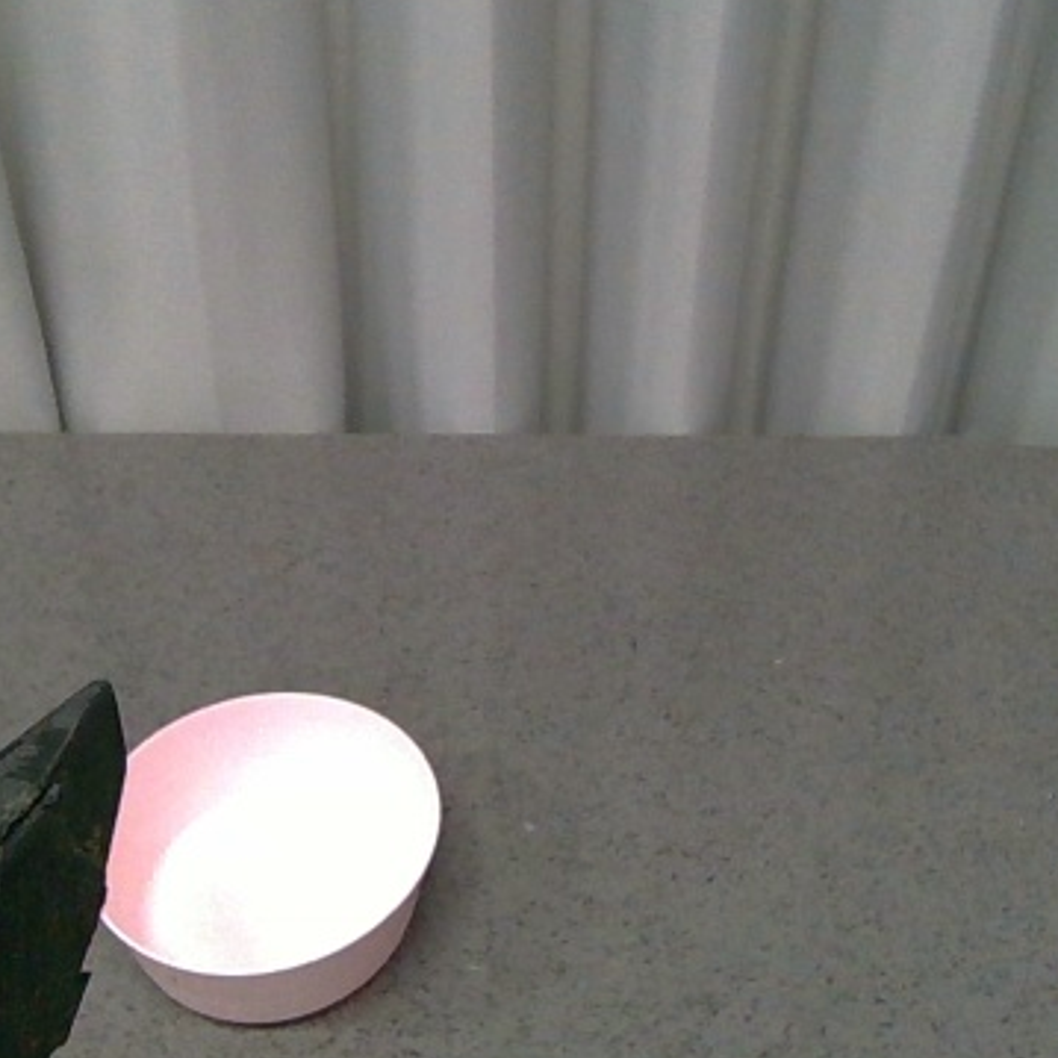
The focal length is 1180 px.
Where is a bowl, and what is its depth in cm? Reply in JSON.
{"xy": [278, 817], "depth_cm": 45.7}
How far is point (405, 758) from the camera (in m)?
0.434
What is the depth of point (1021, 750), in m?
0.493
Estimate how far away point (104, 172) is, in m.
0.641
